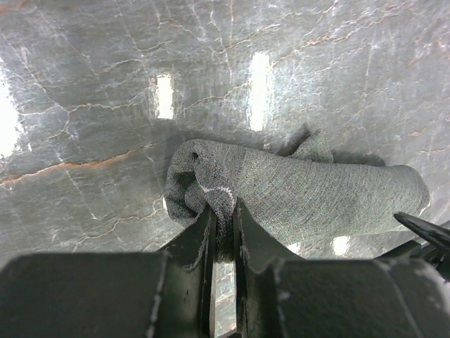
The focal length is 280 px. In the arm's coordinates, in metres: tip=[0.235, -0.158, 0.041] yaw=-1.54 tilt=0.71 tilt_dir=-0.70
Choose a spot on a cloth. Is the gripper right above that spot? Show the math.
Cloth: pixel (302, 196)
Where the gripper would land: (199, 182)
Gap right in the image ≈ 0.050 m
Gap up in the image ≈ -0.005 m
Image right, in the arm's axes = (cos(yaw), sin(yaw)) = (cos(-1.54), sin(-1.54)) = (0.031, -1.000)
Image up, in the arm's axes = (-sin(yaw), cos(yaw)) = (1.000, 0.031)
Move = gap right * image right + gap up * image up = 0.050 * (0.031, -1.000) + (-0.005) * (1.000, 0.031) = (-0.003, -0.050) m
Goal = tip + move = (0.235, -0.158) + (-0.003, -0.050) = (0.232, -0.208) m
Length of the move = sqrt((-0.003)^2 + (-0.050)^2) = 0.050 m
Lined up (within 0.02 m)? 0.050 >= 0.02, so no
